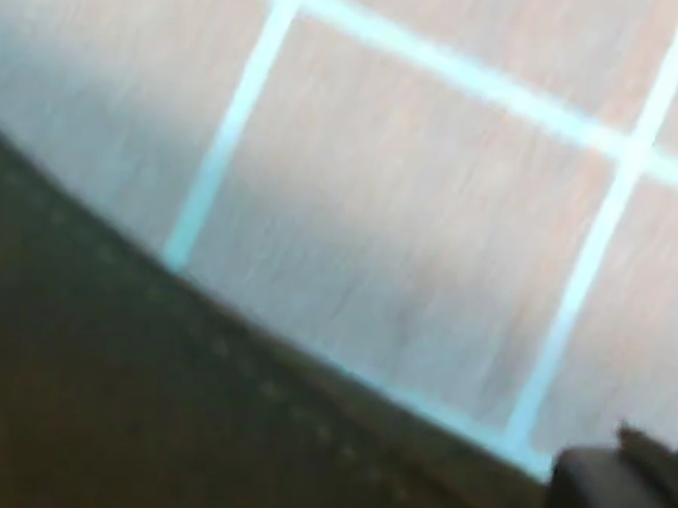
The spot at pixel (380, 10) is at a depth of 180 mm.
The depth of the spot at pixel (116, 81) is 169 mm.
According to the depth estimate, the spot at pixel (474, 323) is 185 mm from the camera.
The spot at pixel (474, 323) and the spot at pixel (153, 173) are 46 mm apart.
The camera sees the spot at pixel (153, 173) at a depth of 171 mm.
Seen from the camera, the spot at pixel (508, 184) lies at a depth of 185 mm.
